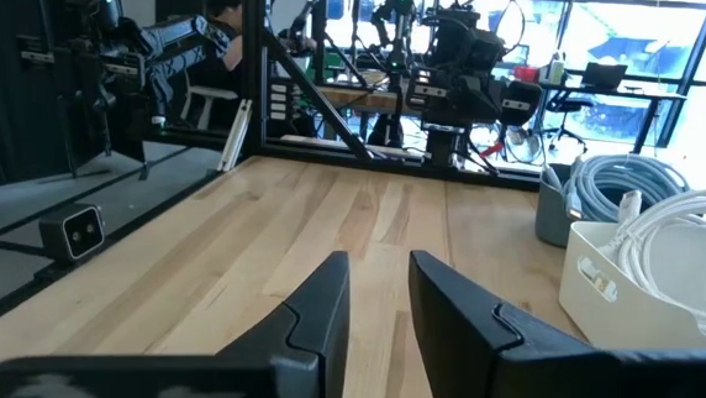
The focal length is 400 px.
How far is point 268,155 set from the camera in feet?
2.597

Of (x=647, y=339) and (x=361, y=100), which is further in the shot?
(x=361, y=100)

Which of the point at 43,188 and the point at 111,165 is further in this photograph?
the point at 111,165

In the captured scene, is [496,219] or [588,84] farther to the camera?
[588,84]

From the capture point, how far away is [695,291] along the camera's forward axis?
0.368 meters

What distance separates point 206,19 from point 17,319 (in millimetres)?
779

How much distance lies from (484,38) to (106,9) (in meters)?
0.697

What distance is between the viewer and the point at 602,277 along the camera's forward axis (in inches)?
13.31

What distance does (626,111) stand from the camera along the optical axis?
358.9 cm

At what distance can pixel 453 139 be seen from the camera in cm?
73.1

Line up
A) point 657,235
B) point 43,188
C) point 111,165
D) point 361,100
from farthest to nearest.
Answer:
point 111,165
point 43,188
point 361,100
point 657,235

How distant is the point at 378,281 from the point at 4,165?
9.264ft

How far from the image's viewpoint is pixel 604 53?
360.8 centimetres

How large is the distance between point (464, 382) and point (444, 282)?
0.067 feet

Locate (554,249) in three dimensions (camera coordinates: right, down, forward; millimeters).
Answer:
(263, 65, 523)

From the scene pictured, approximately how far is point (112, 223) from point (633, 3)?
4.341 m

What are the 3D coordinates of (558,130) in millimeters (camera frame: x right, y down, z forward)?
(1895, -632, 3718)

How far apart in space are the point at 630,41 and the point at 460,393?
14.560 feet

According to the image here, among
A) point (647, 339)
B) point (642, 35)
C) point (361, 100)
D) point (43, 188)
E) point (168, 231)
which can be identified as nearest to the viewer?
point (647, 339)

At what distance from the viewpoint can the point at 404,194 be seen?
0.661 meters

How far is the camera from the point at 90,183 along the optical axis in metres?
2.552

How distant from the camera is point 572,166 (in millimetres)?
573

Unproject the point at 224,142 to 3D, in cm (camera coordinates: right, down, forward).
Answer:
(-26.5, -11.5, 82.2)
